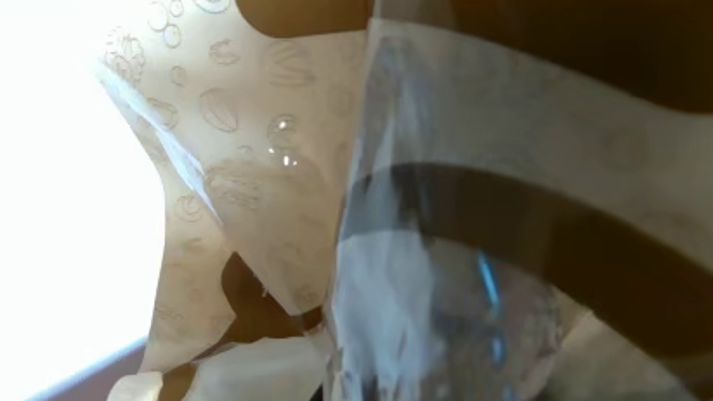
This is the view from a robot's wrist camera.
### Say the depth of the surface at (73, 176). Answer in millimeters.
415 mm

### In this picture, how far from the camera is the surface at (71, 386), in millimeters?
599 mm

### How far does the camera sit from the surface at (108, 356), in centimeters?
58.7 cm

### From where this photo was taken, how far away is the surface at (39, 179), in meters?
0.412 m

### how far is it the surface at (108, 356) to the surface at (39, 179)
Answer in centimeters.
24.5 cm

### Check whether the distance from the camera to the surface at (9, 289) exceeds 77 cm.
no

